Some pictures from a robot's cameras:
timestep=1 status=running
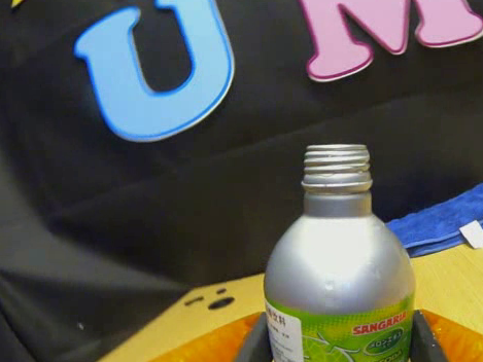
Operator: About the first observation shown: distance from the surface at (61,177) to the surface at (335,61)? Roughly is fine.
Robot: Best guess: 614 millimetres.
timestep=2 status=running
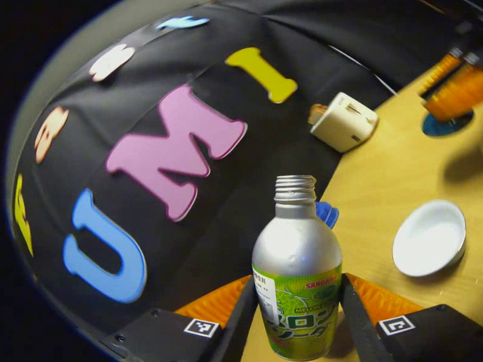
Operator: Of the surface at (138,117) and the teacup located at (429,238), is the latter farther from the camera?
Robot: no
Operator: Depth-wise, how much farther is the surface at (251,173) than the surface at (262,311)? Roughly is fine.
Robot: 469 millimetres more distance.
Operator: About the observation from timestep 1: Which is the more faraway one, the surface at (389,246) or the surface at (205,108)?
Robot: The surface at (205,108) lies farther out.
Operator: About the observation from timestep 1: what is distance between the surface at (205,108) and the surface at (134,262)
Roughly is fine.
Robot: It comes to 390 millimetres.
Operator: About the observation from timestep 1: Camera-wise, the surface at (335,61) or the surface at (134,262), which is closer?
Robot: The surface at (335,61) is in front.
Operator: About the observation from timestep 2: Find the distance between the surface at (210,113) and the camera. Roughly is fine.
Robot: Somewhere near 592 millimetres.
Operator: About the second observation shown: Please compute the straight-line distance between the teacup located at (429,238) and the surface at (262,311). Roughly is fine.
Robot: About 142 millimetres apart.
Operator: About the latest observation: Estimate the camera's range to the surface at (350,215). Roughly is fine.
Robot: Its depth is about 353 millimetres.
